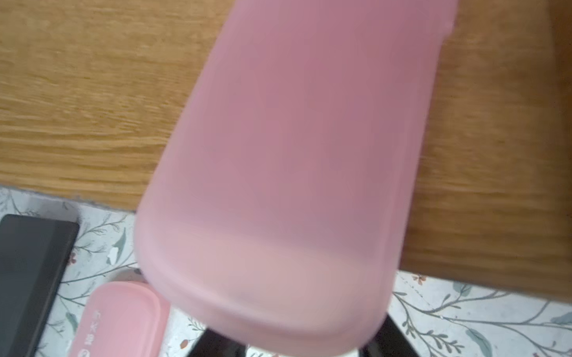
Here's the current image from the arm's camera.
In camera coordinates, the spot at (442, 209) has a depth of 8 cm.
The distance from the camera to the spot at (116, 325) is 26 cm.
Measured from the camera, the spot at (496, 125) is 9 cm away.
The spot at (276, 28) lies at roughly 9 cm from the camera.
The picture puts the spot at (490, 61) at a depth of 9 cm.
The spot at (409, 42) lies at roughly 8 cm from the camera.
